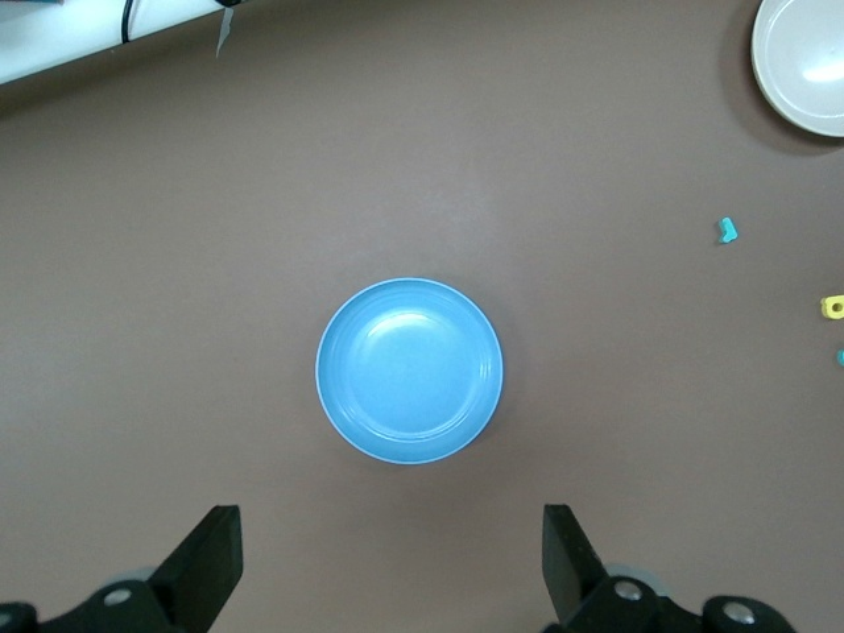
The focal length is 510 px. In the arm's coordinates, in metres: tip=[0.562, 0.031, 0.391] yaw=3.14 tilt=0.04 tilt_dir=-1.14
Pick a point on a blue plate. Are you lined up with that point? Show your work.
Blue plate: at (409, 371)
Spot straight below the gripper: (423, 359)
Error right in the image ≈ -0.015 m
Error up in the image ≈ -0.012 m
Image right, in the arm's axes = (cos(yaw), sin(yaw)) = (cos(3.14), sin(3.14)) = (-1.000, 0.002)
Image up, in the arm's axes = (-sin(yaw), cos(yaw)) = (-0.002, -1.000)
Move = error right * image right + error up * image up = -0.015 * (-1.000, 0.002) + (-0.012) * (-0.002, -1.000) = (0.015, 0.012) m
New position = tip + move = (0.562, 0.031) + (0.015, 0.012) = (0.577, 0.043) m
Distance to move = sqrt(0.015^2 + 0.012^2) = 0.019 m
Lined up (within 0.02 m)? 0.019 < 0.02, so yes
